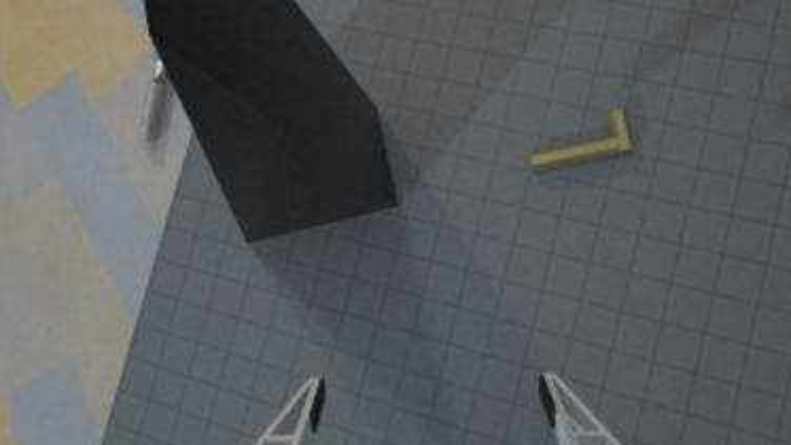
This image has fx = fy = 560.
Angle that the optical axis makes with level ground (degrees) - 77 degrees
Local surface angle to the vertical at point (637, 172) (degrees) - 90 degrees
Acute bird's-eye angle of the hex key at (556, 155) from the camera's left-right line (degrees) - 10 degrees
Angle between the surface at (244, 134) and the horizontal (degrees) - 90 degrees
